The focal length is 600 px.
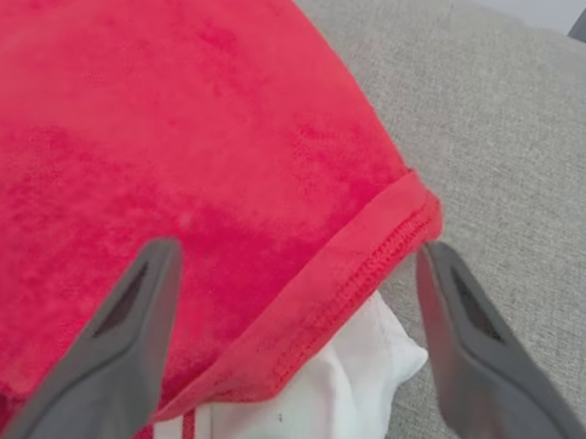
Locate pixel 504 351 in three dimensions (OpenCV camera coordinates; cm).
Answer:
(2.9, 1.8, 8.4)

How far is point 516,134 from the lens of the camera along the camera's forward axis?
29.5 centimetres

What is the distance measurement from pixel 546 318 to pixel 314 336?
0.118 metres

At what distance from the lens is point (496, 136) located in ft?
0.952

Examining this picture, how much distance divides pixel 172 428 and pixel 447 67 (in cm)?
22.5

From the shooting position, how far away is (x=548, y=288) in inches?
9.79

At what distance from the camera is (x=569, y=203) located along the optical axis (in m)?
0.278

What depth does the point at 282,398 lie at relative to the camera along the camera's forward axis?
0.178 metres

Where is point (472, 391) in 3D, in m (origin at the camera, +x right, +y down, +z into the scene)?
(0.024, 0.023, 0.084)

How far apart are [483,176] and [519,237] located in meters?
0.032

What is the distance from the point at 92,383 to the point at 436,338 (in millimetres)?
51

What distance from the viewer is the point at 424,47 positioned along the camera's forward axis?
0.318 metres

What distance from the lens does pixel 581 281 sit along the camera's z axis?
0.837 feet

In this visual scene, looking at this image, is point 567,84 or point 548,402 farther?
point 567,84

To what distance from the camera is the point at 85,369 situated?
0.255ft

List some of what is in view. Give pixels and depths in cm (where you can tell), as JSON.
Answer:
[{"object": "white sleeve", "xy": [316, 421], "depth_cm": 17.8}, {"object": "red hem", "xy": [364, 252]}]
